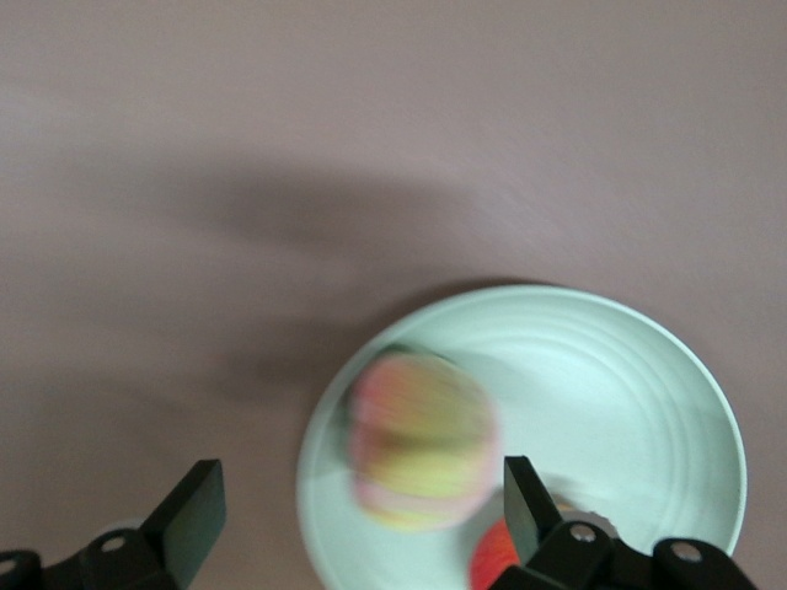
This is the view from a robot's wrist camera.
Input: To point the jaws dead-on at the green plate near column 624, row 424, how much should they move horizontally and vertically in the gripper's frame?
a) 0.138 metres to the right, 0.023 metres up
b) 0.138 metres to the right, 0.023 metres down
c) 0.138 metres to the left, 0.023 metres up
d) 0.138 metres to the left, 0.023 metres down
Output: b
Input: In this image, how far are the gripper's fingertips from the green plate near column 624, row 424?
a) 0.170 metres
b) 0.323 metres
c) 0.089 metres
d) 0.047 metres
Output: a
